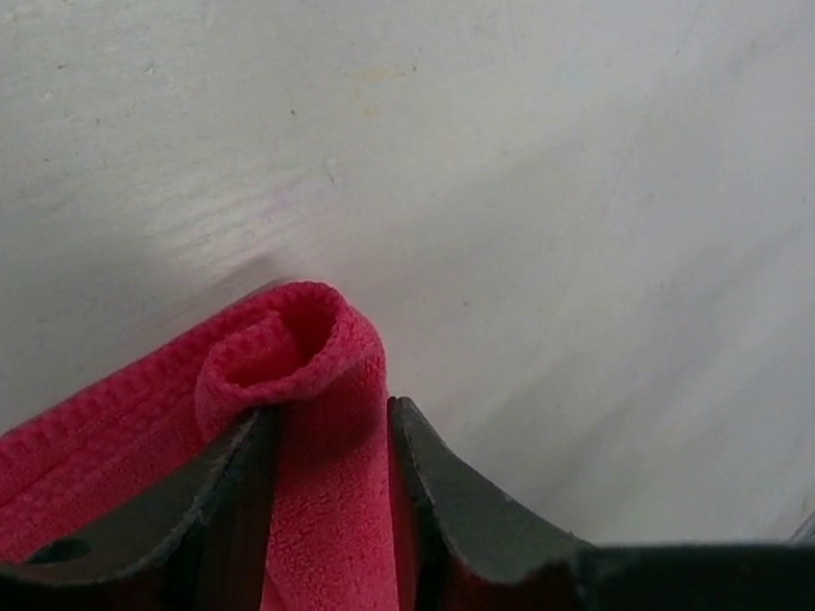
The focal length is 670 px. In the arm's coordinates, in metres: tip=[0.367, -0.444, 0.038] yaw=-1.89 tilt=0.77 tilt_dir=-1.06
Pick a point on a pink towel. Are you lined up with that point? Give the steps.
Pink towel: pixel (293, 344)
Spot straight below the gripper: (331, 402)
Gap right in the image ~ -0.002 m
Gap up in the image ~ 0.010 m
Image right, in the arm's axes = (cos(yaw), sin(yaw)) = (cos(-1.89), sin(-1.89)) = (-0.314, -0.949)
Image up, in the arm's axes = (-sin(yaw), cos(yaw)) = (0.949, -0.314)
Move = gap right * image right + gap up * image up = -0.002 * (-0.314, -0.949) + 0.010 * (0.949, -0.314) = (0.010, -0.001) m
Goal = tip + move = (0.367, -0.444) + (0.010, -0.001) = (0.377, -0.445) m
Length of the move = sqrt(0.010**2 + (-0.001)**2) = 0.010 m
Lined up (within 0.02 m)? 0.010 < 0.02, so yes
